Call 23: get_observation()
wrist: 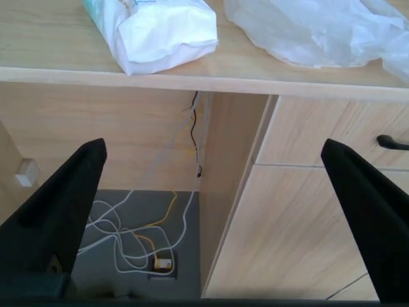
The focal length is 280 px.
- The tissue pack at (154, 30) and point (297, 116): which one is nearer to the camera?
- I'd say the tissue pack at (154, 30).
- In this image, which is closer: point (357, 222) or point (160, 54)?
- Point (357, 222) is nearer the lens.
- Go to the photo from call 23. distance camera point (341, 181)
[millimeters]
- I'd say 118 mm.
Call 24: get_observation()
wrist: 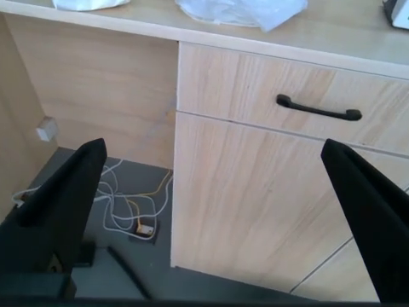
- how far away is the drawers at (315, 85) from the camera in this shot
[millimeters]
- 415 mm, roughly.
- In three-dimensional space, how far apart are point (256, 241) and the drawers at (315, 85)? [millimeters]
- Approximately 515 mm.
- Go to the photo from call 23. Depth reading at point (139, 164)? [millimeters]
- About 1170 mm from the camera.
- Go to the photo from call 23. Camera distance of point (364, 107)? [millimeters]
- Point (364, 107) sits about 356 mm away.
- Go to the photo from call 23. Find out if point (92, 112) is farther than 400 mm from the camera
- Yes
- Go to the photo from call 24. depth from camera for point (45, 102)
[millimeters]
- The camera is 1228 mm from point (45, 102).
